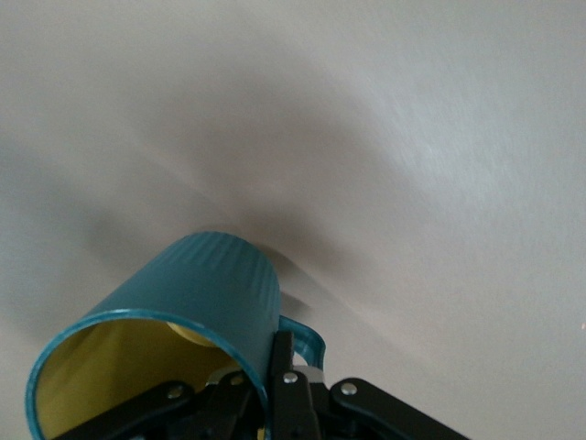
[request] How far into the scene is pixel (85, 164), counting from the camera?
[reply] 20.6 cm.
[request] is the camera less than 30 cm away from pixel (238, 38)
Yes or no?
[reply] Yes.
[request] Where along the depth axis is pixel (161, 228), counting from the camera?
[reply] 21.1 cm.
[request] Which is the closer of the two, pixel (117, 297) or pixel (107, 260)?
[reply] Pixel (117, 297).
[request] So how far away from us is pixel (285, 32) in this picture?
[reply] 17.2 cm.
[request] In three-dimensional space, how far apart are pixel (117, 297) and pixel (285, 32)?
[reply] 14.1 cm.
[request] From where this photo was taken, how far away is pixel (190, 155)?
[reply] 19.6 cm.
